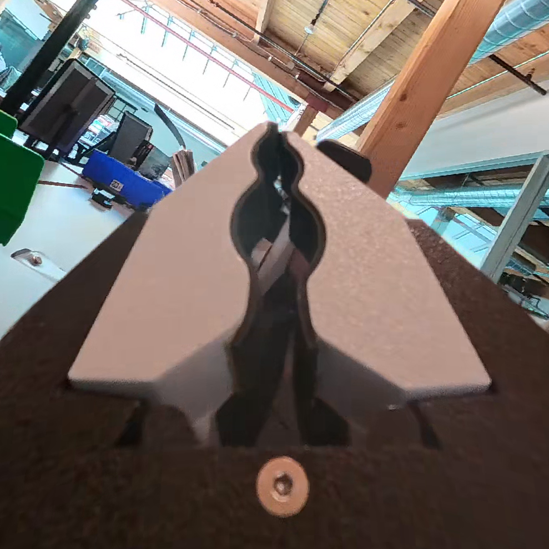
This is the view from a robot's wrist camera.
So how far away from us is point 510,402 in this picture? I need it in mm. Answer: 67
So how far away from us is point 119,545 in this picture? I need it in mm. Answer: 53
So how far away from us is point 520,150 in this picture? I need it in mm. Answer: 3157
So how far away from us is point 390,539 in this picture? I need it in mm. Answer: 53
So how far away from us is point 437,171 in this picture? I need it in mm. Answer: 4327
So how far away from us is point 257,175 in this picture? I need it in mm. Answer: 105
